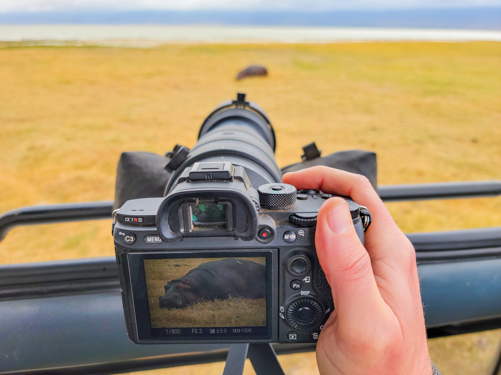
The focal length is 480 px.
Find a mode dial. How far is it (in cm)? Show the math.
Position in the image: (277, 195)
Endpoints: (259, 196), (295, 195)
Size in the image = sqrt((295 - 259)^2 + (196 - 195)^2) = 36 px
Physical size: about 2.0 cm
Distance = focal length * physical size / size in the image = 480 * 2.0 / 36 = 26.7 cm
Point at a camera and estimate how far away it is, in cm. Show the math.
Position in the image: (224, 244)
Endpoints: (200, 342), (258, 106)
Size in the image = sqrt((258 - 200)^2 + (342 - 106)^2) = 243 px
Physical size: about 13.3 cm
Distance = focal length * physical size / size in the image = 480 * 13.3 / 243 = 26.3 cm
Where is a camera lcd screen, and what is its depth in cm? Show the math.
Position in the image: (209, 297)
Endpoints: (147, 297), (270, 296)
Size in the image = sqrt((270 - 147)^2 + (297 - 296)^2) = 123 px
Physical size: about 6.7 cm
Distance = focal length * physical size / size in the image = 480 * 6.7 / 123 = 26.1 cm
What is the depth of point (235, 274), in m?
0.26
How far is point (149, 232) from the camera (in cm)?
25.3
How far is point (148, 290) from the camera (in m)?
0.26
